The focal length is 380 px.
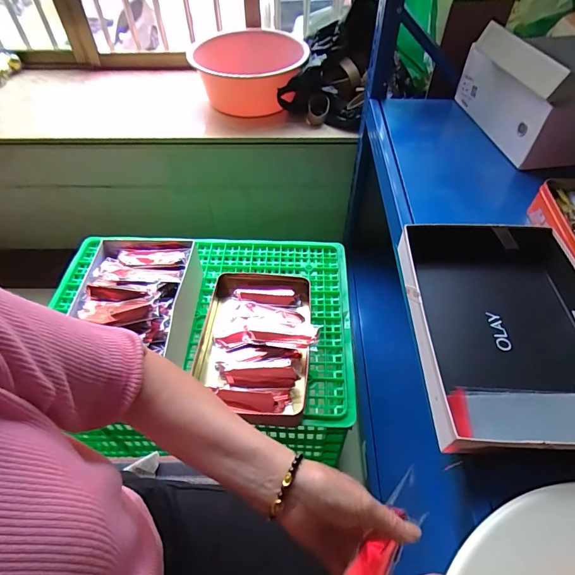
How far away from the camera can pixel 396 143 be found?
2.674 feet

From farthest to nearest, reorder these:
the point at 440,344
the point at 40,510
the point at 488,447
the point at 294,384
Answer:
the point at 294,384, the point at 440,344, the point at 488,447, the point at 40,510

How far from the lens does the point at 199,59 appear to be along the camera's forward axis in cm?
118.1

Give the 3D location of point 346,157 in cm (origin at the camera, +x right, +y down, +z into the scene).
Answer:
(18.3, -40.4, 116.9)

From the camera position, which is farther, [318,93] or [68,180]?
[68,180]

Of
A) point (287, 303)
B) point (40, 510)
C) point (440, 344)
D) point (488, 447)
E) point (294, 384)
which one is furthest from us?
point (287, 303)

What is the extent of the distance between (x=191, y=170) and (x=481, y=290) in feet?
3.193

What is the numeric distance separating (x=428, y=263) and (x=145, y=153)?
962mm

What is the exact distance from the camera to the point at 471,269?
0.571 m

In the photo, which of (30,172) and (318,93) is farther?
(30,172)

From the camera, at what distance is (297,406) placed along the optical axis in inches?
26.68

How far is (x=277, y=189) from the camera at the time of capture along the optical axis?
1325mm

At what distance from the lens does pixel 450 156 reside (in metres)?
0.802

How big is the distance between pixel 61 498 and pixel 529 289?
23.98 inches

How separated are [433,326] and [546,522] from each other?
11.43 inches

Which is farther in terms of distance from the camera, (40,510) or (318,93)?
(318,93)

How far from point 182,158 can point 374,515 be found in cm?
112.4

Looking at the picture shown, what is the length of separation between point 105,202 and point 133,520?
128.0 cm

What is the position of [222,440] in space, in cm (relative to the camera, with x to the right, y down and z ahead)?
(-5.7, 13.5, 33.3)

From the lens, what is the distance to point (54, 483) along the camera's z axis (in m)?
0.223

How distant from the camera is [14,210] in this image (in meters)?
1.390

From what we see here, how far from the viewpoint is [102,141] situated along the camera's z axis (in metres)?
1.148

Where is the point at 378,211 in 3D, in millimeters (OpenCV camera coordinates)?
(272, -226, 1132)
